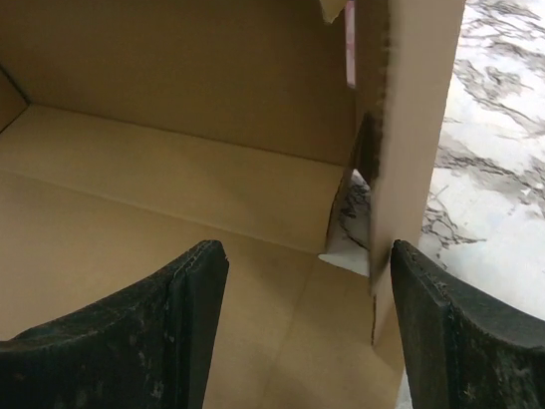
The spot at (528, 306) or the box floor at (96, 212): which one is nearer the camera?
The spot at (528, 306).
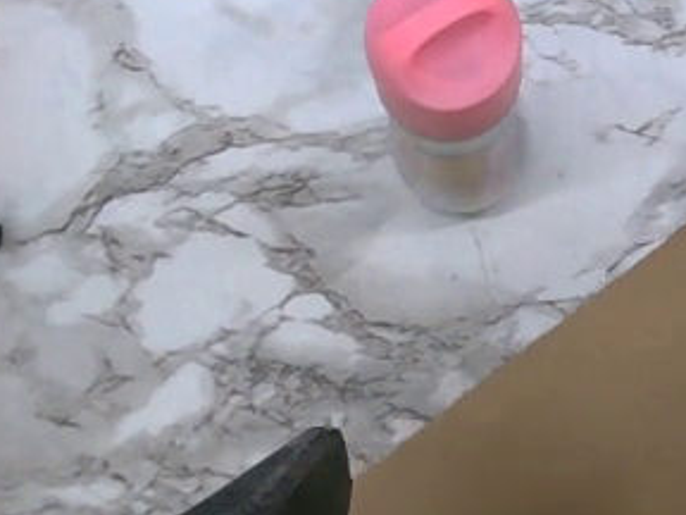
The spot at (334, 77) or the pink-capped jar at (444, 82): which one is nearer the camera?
The pink-capped jar at (444, 82).
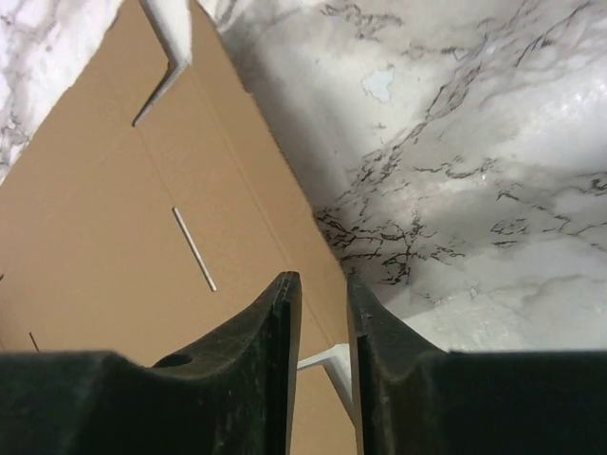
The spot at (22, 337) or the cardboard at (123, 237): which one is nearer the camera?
The cardboard at (123, 237).
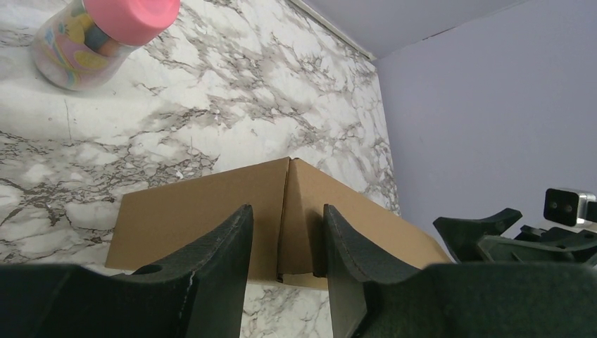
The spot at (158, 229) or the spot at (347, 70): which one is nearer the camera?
The spot at (158, 229).
